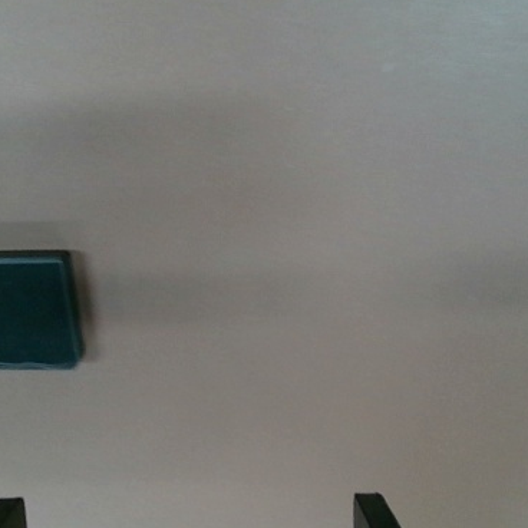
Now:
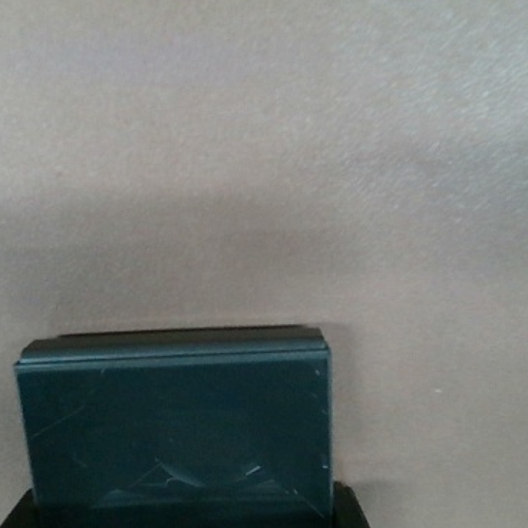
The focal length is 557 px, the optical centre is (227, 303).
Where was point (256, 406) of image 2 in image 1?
[46, 270]
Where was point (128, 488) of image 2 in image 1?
[6, 298]
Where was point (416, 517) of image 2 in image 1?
[124, 318]
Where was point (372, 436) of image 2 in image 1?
[102, 285]
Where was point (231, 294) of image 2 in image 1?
[43, 229]
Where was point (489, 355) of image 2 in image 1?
[142, 255]
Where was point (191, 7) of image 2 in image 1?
[17, 126]
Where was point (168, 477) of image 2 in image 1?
[19, 294]
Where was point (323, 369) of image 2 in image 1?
[67, 258]
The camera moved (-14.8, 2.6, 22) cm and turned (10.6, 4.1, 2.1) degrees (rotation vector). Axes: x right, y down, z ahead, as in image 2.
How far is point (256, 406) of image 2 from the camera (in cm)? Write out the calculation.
Same point in image 1: (46, 270)
Lens distortion: small
Corrected for the turn = (46, 270) rotated by (-10.6, -4.1, -2.1) degrees = (0, 382)
Parallax in x = 0 - 256 = -256 px
Pixels from centre = 0 - 227 = -227 px
Depth = (focal length · move right - pixels from centre · move ahead) / parallax = (557 · (-14.8) - (-227) · 22) / (-256) = (-8243.6 - (-4994)) / (-256) = -3249.6 / (-256) = 12.7 cm
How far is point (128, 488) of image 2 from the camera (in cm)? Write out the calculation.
Same point in image 1: (6, 298)
Lens distortion: small
Corrected for the turn = (6, 298) rotated by (-10.6, -4.1, -2.1) degrees = (-44, 413)
Parallax in x = -44 - 128 = -172 px
Pixels from centre = -44 - 227 = -271 px
Depth = (focal length · move right - pixels from centre · move ahead) / parallax = (557 · (-14.8) - (-271) · 22) / (-172) = (-8243.6 - (-5962)) / (-172) = -2281.6 / (-172) = 13.3 cm
